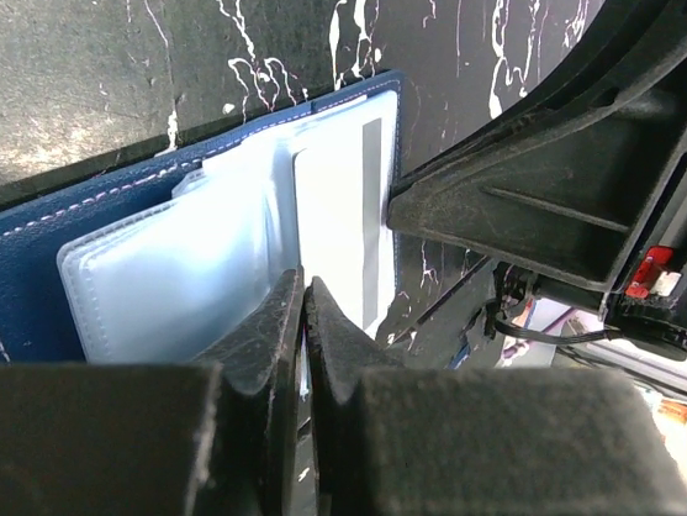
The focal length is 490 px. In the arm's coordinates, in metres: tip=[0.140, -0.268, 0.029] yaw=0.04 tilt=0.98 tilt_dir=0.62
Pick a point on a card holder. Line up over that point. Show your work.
Card holder: pixel (22, 256)
Spot straight below the gripper: (303, 285)
Error right in the picture ≈ -0.070 m
Error up in the picture ≈ 0.033 m
Picture right, in the arm's axes = (cos(yaw), sin(yaw)) = (cos(0.04), sin(0.04)) = (0.999, 0.040)
Picture up, in the arm's axes = (-sin(yaw), cos(yaw)) = (-0.040, 0.999)
Move = error right · picture right + error up · picture up = -0.070 · (0.999, 0.040) + 0.033 · (-0.040, 0.999) = (-0.071, 0.030) m
Target = tip + move = (0.140, -0.268) + (-0.071, 0.030) = (0.069, -0.238) m
Distance to move = √((-0.071)² + 0.030²) = 0.077 m
Lined up before the move (within 0.02 m)? 0.077 ≥ 0.02, so no
